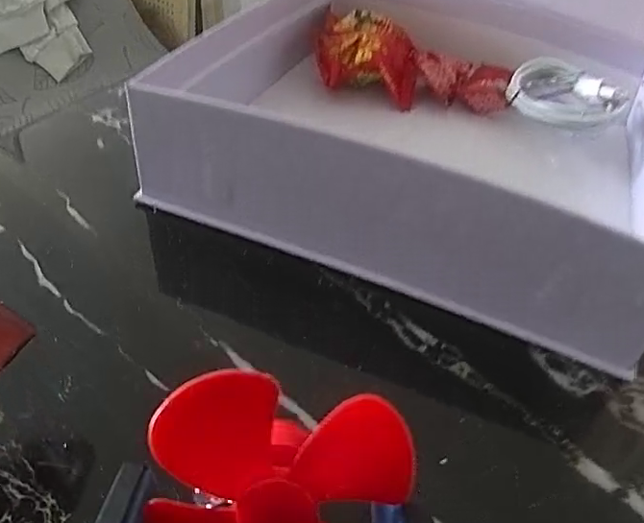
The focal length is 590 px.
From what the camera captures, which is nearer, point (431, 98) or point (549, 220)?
point (549, 220)

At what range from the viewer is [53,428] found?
0.562 feet

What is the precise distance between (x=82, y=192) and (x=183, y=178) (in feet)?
0.197

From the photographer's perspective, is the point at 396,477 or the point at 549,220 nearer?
the point at 396,477

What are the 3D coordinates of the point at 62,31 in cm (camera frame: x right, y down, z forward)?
(-39.6, -37.6, 82.0)

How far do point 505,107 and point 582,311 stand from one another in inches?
6.48

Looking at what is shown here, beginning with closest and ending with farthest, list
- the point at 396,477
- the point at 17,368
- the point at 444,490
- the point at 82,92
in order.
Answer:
the point at 396,477 → the point at 444,490 → the point at 17,368 → the point at 82,92

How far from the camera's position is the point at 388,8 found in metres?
0.372

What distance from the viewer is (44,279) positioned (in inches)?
8.67

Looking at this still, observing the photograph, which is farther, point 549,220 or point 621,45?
point 621,45

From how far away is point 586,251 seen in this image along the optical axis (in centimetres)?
18.1

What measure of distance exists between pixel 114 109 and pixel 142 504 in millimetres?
276

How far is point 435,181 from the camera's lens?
19.1 centimetres

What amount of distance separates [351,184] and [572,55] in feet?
0.750

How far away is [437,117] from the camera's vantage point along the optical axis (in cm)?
32.4

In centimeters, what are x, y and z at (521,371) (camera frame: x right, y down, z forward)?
(7.3, 3.8, 20.3)

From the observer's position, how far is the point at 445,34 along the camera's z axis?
36.9cm

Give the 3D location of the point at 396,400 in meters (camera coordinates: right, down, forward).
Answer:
(0.025, 0.045, 0.190)

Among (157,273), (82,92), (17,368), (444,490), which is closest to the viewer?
(444,490)

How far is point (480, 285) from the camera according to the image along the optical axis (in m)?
0.210

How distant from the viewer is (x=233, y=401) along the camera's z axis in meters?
0.097

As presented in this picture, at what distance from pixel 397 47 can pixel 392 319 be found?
0.184 meters
